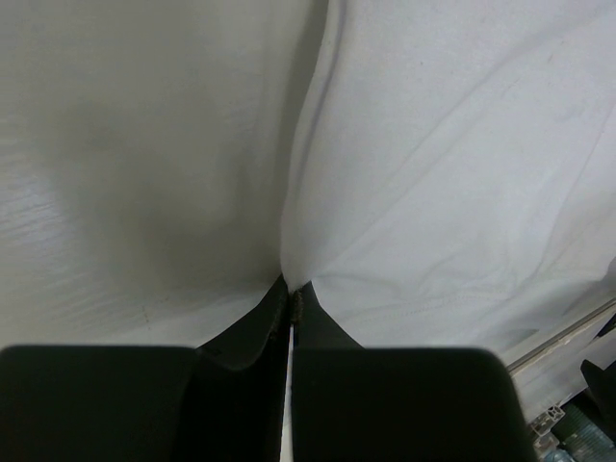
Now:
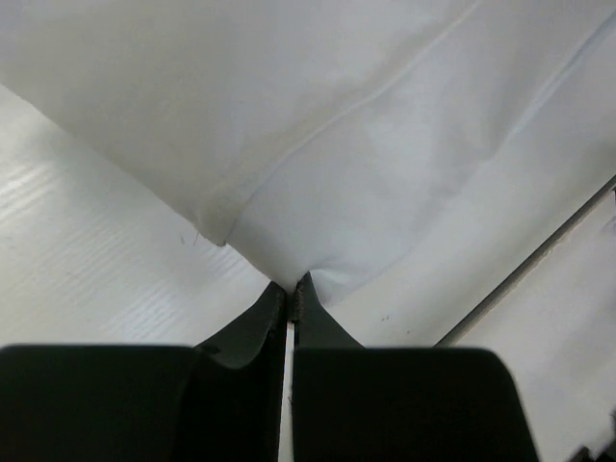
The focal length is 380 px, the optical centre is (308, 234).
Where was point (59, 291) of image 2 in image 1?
hidden
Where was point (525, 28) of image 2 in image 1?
out of view
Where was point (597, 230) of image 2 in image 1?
[587, 333]
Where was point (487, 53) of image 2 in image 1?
out of view
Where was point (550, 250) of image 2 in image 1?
[549, 349]
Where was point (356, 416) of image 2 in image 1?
on the gripper
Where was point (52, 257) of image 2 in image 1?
hidden
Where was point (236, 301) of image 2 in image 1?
hidden
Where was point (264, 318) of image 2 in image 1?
on the gripper
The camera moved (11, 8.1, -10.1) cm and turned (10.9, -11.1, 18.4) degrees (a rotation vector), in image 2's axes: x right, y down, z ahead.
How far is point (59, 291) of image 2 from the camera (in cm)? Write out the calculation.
In image 1: hidden, so can't triangulate
Depth ≈ 23.1 cm
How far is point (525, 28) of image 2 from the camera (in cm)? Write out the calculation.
In image 1: out of view, so can't triangulate
Depth ≈ 33.2 cm
